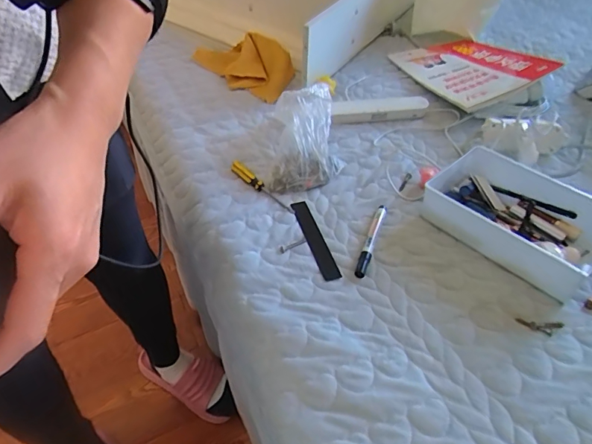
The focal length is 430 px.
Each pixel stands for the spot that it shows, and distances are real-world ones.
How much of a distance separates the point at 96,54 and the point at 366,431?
0.392 meters

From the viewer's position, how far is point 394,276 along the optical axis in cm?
55.3

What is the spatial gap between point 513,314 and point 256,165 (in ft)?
1.397

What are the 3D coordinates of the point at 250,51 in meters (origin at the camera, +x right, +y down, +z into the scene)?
(-0.096, -0.356, 0.894)

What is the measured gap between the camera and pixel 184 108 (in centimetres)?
81.6

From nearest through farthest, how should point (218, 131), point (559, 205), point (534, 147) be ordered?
point (559, 205) < point (534, 147) < point (218, 131)

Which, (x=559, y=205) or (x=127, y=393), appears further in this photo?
(x=127, y=393)

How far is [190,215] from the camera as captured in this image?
64.9cm

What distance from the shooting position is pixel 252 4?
3.269ft

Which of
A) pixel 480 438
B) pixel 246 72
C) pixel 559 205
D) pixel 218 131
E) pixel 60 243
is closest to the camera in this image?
pixel 60 243

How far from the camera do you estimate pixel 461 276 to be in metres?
0.552

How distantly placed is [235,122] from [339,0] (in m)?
0.346

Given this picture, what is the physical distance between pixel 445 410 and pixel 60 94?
431mm

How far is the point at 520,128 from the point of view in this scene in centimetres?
66.9

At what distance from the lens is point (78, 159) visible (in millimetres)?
217

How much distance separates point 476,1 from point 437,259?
0.644 m

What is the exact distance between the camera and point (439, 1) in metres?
0.977

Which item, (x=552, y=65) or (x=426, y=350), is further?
(x=552, y=65)

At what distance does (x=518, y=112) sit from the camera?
2.319ft

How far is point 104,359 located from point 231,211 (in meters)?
0.576

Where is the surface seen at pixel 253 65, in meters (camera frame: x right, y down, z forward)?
(-0.088, -0.327, 0.897)

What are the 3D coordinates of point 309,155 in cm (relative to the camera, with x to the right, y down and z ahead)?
(2.2, -10.5, 67.5)
